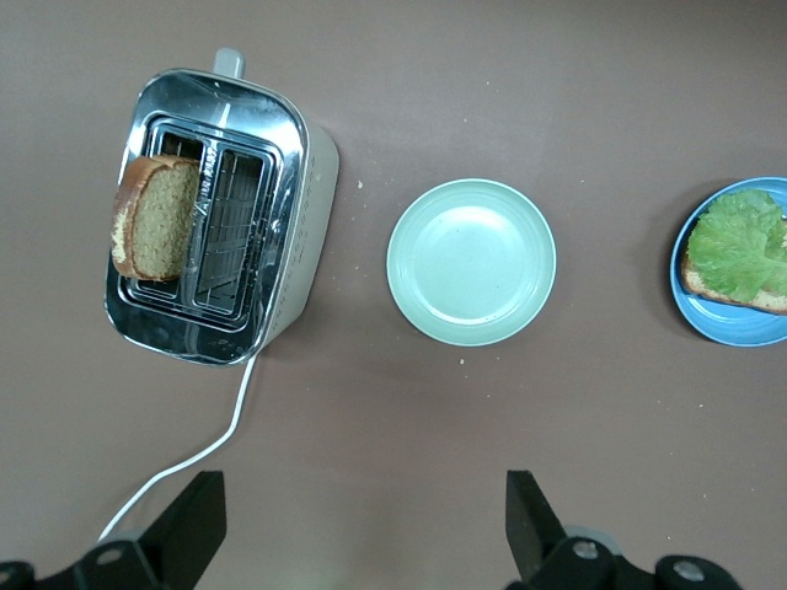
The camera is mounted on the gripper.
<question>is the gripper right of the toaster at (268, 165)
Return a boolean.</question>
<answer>true</answer>
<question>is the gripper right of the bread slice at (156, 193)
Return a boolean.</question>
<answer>true</answer>
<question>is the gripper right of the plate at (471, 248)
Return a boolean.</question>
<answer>false</answer>
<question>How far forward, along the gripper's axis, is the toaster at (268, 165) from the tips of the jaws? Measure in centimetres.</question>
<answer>around 24.4 cm</answer>
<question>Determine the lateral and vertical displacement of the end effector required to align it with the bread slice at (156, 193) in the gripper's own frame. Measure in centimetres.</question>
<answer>left 18.1 cm; up 12.8 cm</answer>
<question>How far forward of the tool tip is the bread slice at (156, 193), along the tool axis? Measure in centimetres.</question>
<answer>around 22.2 cm</answer>
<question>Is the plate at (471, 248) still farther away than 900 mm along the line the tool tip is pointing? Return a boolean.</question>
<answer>false</answer>
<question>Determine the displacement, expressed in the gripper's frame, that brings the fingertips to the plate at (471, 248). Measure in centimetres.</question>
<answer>right 9.9 cm; up 8.8 cm; forward 42.1 cm</answer>
